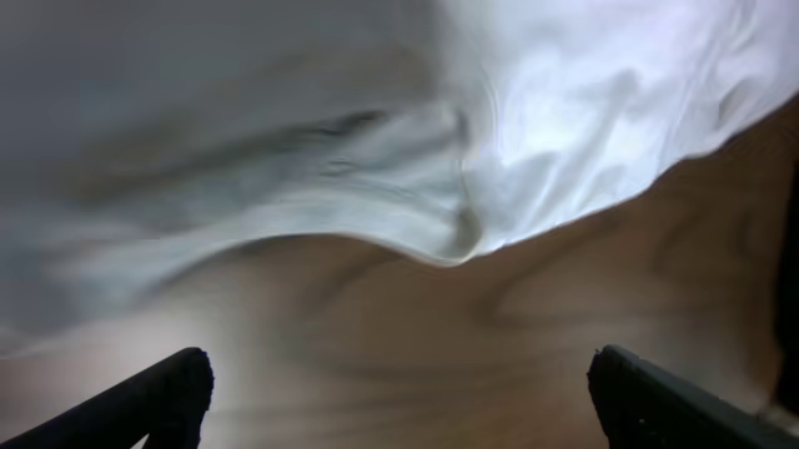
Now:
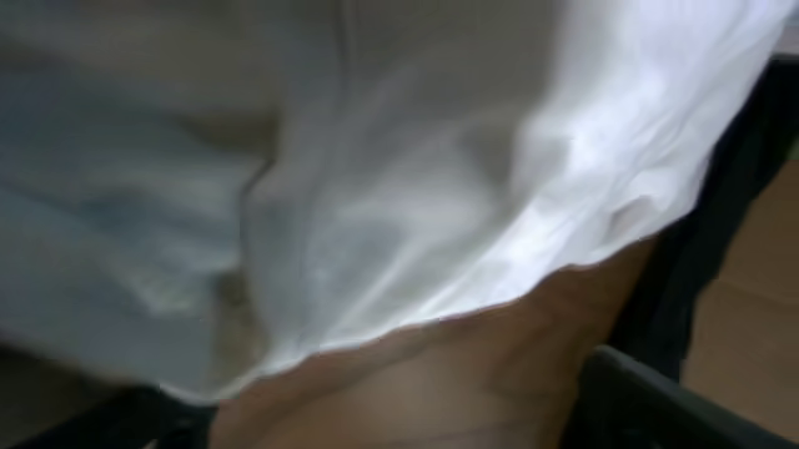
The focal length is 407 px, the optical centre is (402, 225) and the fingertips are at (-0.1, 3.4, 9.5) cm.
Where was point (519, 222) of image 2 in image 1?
[615, 133]
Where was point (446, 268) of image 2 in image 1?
[574, 177]
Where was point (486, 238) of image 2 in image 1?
[595, 151]
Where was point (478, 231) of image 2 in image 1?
[584, 150]
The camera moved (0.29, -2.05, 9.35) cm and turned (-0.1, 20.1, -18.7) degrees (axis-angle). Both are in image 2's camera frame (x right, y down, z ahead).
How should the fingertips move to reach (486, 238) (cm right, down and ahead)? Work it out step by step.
In image 1: (595, 151)
Lens distortion: small
With the camera's turn undone = (595, 151) rotated by (0.1, -20.1, 18.7) degrees = (454, 195)
Parallax in y = 195 - 238 = -43 px
Pixels from centre = 195 - 225 = -30 px
Depth = (focal length * move down - pixels from centre * move ahead) / parallax = (407 * (-2.05) - (-30) * 9.35) / (-43) = (-834.35 - (-280.5)) / (-43) = -553.85 / (-43) = 12.9 cm
Right of the camera = (x - centre x) * depth / focal length = (486 - 402) * 12.9 / 407 = 2.7 cm
Down from the camera = (y - centre y) * depth / focal length = (238 - 225) * 12.9 / 407 = 0.4 cm
Offset = (right, down, depth) - fingertips = (2.7, 0.4, 12.9) - (-0.1, 3.4, 9.5) = (2.8, -3.0, 3.4) cm
Is that point where the fingertips would close? no
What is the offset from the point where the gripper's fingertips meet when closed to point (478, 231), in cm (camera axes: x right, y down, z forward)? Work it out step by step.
In image 1: (584, 150)
Lens distortion: small
With the camera's turn undone = (584, 150) rotated by (0.1, -20.1, 18.7) degrees = (445, 191)
Parallax in y = 191 - 231 = -40 px
Pixels from centre = 191 - 225 = -34 px
Depth = (focal length * move down - pixels from centre * move ahead) / parallax = (407 * (-2.05) - (-34) * 9.35) / (-40) = (-834.35 - (-317.9)) / (-40) = -516.45 / (-40) = 12.9 cm
Right of the camera = (x - centre x) * depth / focal length = (478 - 402) * 12.9 / 407 = 2.4 cm
Down from the camera = (y - centre y) * depth / focal length = (231 - 225) * 12.9 / 407 = 0.2 cm
Offset = (right, down, depth) - fingertips = (2.4, 0.2, 12.9) - (-0.1, 3.4, 9.5) = (2.5, -3.2, 3.4) cm
Is that point where the fingertips would close? no
